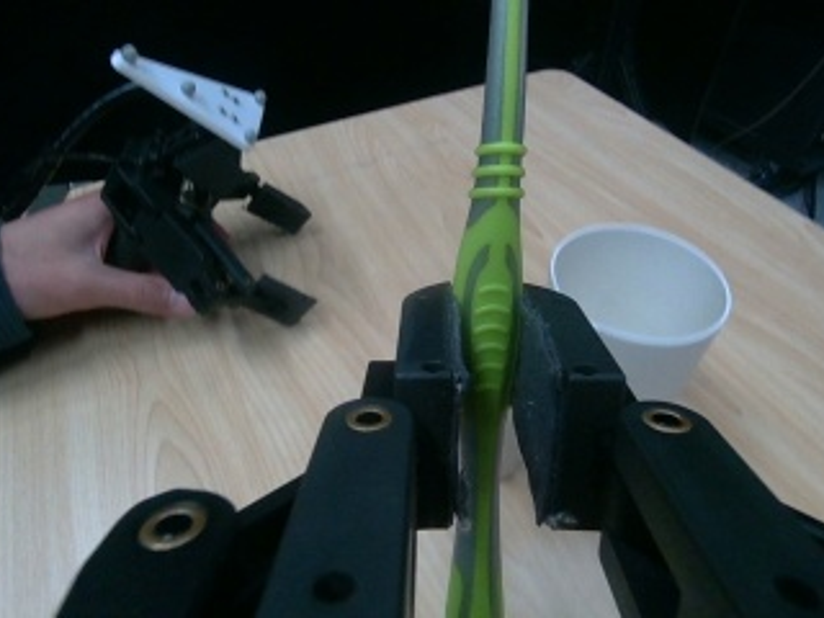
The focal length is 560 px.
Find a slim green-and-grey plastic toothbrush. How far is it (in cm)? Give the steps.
Location: (487, 279)
Opposite edges: (458, 307), (518, 308)
Apparent span = √((518 - 458)² + (308 - 307)²) = 60 px
Physical span ≈ 1.0 cm
Depth = focal length · physical span / apparent span = 560 · 1.0 / 60 = 9.3 cm
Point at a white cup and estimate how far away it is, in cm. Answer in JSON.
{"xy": [647, 287], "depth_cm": 27.8}
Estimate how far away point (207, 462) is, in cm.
28.7
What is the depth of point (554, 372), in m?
0.077
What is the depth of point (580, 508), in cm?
8.0
